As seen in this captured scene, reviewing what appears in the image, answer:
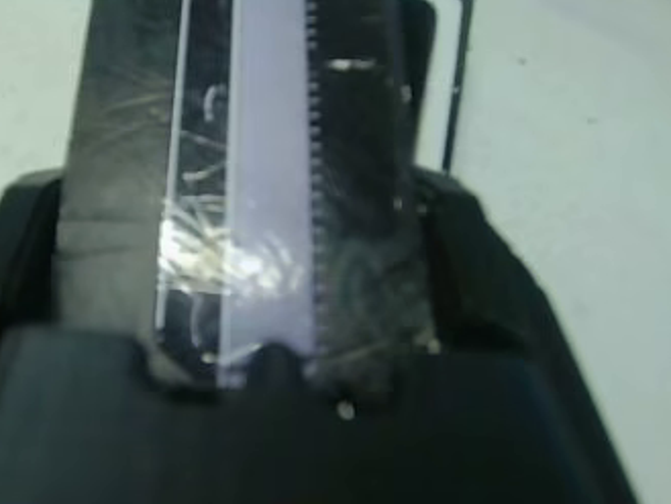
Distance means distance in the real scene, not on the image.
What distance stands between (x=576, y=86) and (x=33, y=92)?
22.3 cm

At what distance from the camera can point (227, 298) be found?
8.2 centimetres

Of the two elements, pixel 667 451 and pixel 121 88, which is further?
pixel 667 451

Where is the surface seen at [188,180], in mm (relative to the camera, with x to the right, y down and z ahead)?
(-23, -11, 91)

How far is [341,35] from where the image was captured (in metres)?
0.11

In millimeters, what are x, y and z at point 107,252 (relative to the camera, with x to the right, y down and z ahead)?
(-33, 0, 85)

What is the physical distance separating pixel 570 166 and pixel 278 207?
196 mm

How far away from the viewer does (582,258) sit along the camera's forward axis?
0.24 meters

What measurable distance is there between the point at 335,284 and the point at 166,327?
2.5 centimetres

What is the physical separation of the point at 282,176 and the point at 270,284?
1.9 cm

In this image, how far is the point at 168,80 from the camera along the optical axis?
9.9 cm

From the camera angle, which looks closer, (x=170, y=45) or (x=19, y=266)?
(x=19, y=266)

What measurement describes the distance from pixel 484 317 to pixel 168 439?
0.05 m

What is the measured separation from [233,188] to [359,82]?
0.03m

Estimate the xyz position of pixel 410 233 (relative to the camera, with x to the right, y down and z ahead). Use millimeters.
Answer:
(11, -3, 96)

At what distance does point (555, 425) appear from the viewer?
60 millimetres

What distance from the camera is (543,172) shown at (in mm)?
251

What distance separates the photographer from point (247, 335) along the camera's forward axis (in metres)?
0.08

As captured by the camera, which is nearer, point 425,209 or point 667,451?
point 425,209

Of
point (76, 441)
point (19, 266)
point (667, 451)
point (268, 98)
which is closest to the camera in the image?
point (76, 441)

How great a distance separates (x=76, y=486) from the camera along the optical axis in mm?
44

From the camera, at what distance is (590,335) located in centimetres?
22.5

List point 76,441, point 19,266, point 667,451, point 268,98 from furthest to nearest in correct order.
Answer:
1. point 667,451
2. point 268,98
3. point 19,266
4. point 76,441
